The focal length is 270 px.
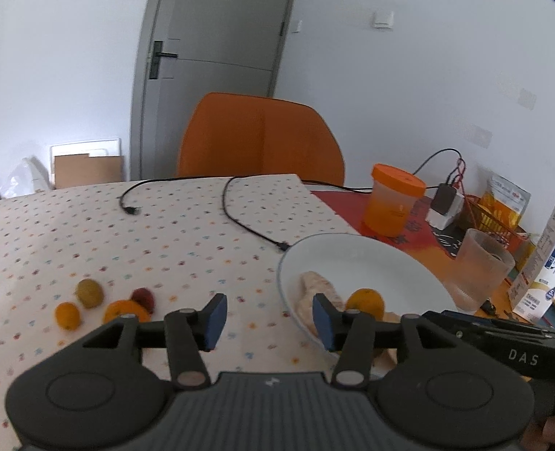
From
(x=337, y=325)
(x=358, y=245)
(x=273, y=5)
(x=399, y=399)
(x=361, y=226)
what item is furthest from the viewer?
(x=273, y=5)

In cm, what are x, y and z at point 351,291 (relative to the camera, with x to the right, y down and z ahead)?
(8.2, 7.2, 28.3)

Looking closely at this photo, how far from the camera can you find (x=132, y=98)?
1211 mm

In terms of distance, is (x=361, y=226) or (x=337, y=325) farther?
(x=361, y=226)

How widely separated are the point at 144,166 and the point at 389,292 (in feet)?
5.061

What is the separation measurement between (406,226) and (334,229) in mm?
191

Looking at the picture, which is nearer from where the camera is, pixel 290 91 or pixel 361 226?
pixel 361 226

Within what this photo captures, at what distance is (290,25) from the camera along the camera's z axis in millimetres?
1336

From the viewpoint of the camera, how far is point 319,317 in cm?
12.1

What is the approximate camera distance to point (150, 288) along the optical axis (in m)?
0.231

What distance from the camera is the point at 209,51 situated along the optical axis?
1274 millimetres

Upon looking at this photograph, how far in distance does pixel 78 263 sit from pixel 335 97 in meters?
1.187

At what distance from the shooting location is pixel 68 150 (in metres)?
1.152

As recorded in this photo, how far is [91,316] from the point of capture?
18.6cm

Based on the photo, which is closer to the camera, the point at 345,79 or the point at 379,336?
the point at 379,336

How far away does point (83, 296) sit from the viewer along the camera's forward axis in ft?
0.608

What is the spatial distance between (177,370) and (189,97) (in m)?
1.595

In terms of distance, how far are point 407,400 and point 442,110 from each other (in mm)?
899

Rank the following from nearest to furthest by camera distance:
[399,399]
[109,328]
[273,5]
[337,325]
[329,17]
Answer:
1. [399,399]
2. [109,328]
3. [337,325]
4. [329,17]
5. [273,5]

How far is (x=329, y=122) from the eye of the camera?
1177mm

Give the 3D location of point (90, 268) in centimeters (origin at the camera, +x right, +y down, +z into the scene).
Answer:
(-19.5, 4.3, 23.0)

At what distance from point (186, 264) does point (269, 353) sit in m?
0.131

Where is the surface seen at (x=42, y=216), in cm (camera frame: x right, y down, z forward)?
(-33.9, -1.8, 28.0)
